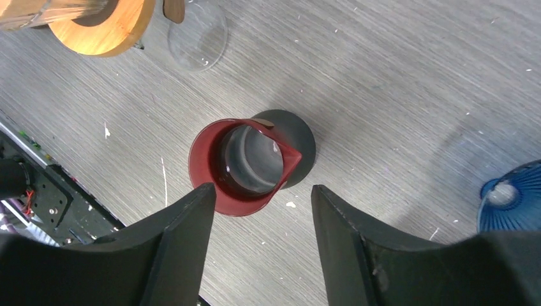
Whether the blue dripper at (510,197) is to the gripper's right. Reply YES or NO. YES
how far is the blue dripper at (510,197) in front of gripper along the direction its pointing
(Unit: cm) around 5.4cm
